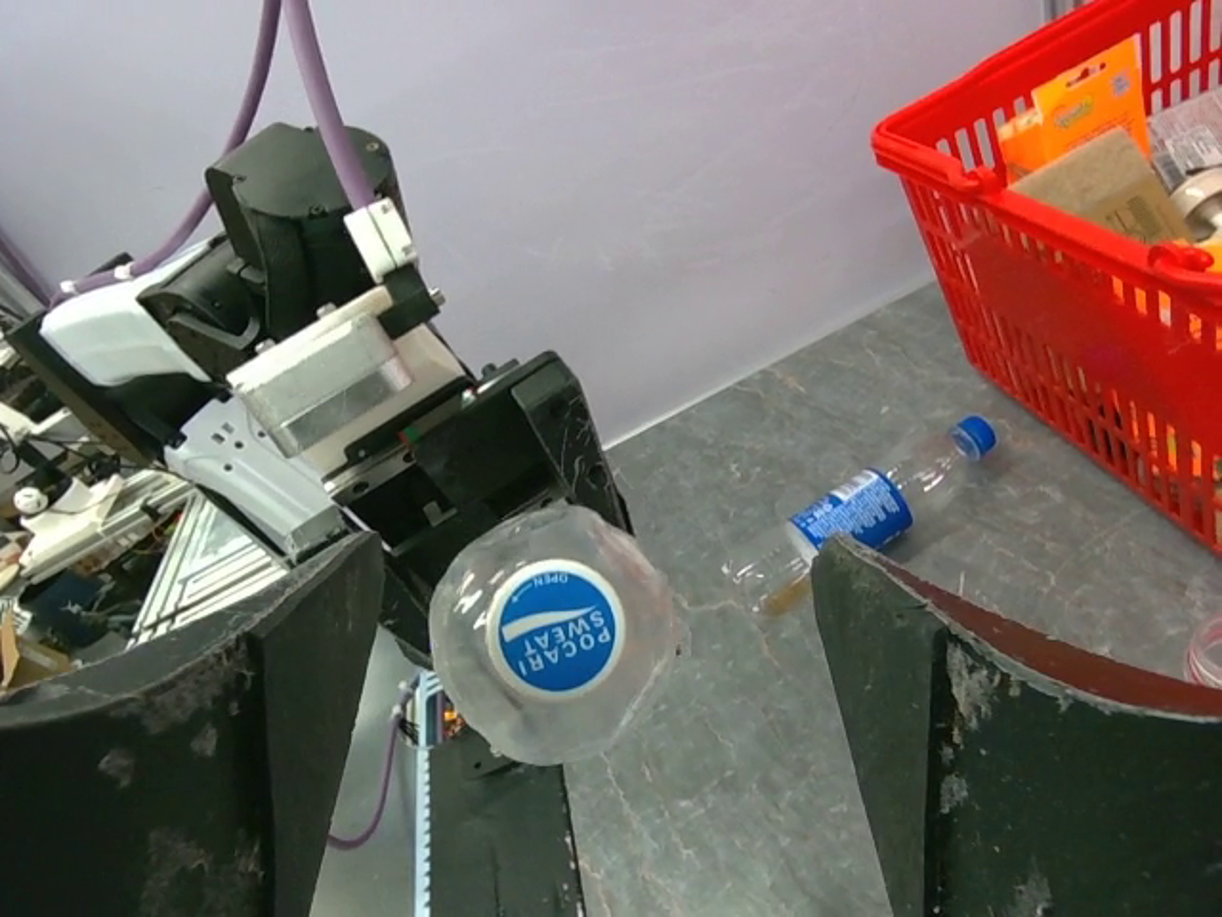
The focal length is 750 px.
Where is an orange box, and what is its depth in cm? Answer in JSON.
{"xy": [1093, 100], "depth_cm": 51.2}
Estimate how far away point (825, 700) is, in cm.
51.8
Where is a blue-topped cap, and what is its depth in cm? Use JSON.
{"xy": [974, 434], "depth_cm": 57.5}
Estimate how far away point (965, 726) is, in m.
0.088
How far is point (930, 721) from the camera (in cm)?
9.7
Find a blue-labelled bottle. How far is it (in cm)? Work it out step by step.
Location: (909, 488)
Opposite edges: (741, 593), (993, 434)
Size in pixels = √((993 - 741)² + (593 - 434)²) = 298 px
Actual size ≈ 23.1 cm
Distance from the camera = focal length × actual size / size in pixels = 750 × 23.1 / 298 = 58.1 cm
